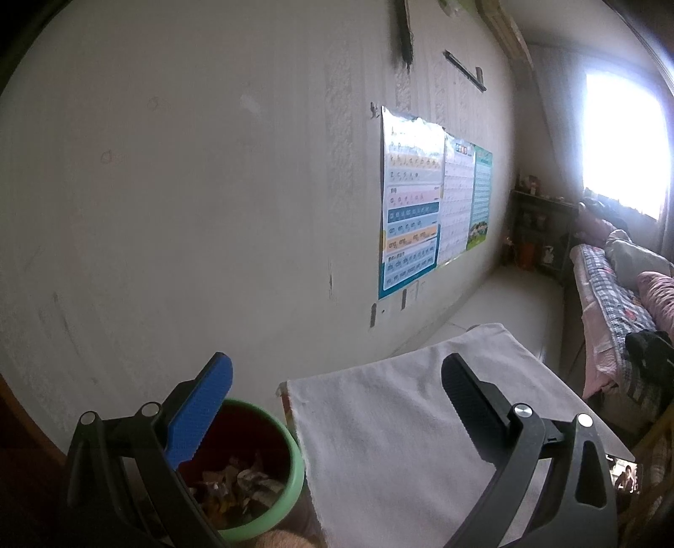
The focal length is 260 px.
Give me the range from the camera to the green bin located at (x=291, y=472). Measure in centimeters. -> 26.3 cm
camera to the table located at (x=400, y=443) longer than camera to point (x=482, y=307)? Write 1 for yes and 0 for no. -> 0
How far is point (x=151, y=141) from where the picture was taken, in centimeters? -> 28.2 cm
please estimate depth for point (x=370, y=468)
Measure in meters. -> 0.298 m
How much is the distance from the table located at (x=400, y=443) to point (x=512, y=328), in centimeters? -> 133.1 cm
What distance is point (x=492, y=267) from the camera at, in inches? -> 74.5 in
